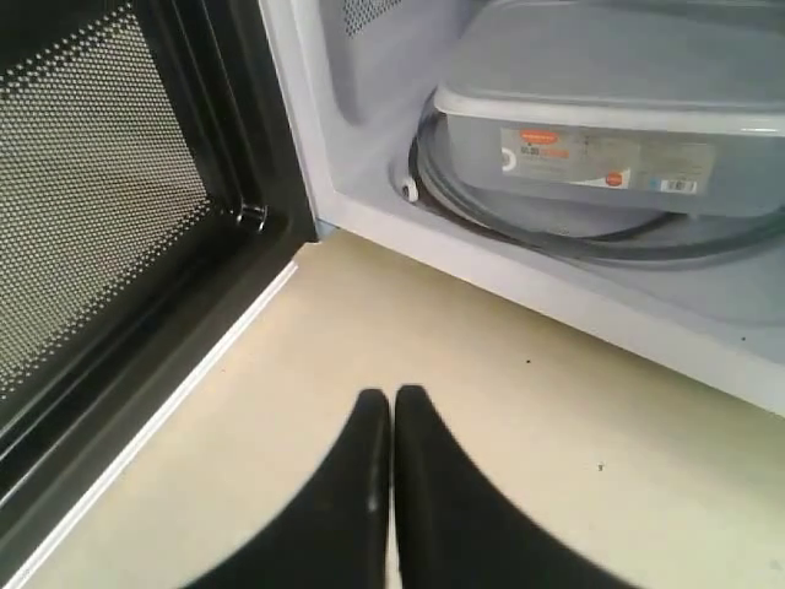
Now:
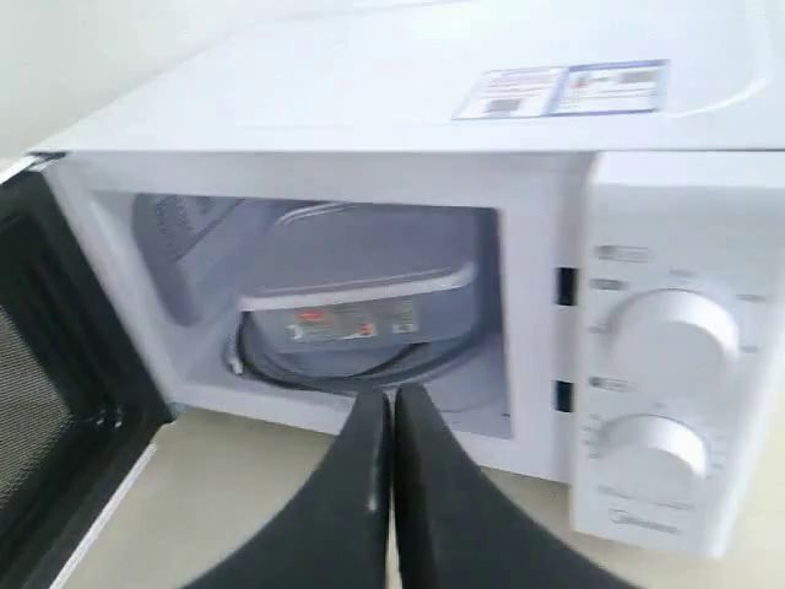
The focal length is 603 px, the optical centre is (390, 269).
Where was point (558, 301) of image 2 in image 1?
out of view
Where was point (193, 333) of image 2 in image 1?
[359, 135]
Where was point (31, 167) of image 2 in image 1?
out of view
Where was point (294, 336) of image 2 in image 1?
[505, 166]
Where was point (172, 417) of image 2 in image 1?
[316, 237]
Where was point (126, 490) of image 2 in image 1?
[255, 309]
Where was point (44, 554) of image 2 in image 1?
[158, 365]
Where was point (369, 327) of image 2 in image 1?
[624, 173]
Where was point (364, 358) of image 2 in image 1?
[593, 217]
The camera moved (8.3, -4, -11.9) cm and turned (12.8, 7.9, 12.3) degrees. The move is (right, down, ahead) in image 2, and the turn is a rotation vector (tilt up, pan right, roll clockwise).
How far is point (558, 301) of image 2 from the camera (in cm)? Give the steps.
Match in image 1: out of view, so can't triangulate
Depth by eye ≈ 30.0 cm
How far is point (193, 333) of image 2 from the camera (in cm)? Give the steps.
Match in image 1: (359, 135)
Lens distortion: small
Without the rotation = (359, 135) rotated by (-12.8, -7.9, -12.3) degrees = (263, 288)
Disparity in x = 263 - 193 = 70 px
Pixels from centre = 263 - 390 = -127 px
Depth = (focal length × move right - pixels from centre × move ahead) / disparity = (603 × 8.3 - (-127) × (-11.9)) / 70 = (5004.9 - 1511.3) / 70 = 3493.6 / 70 = 49.9 cm
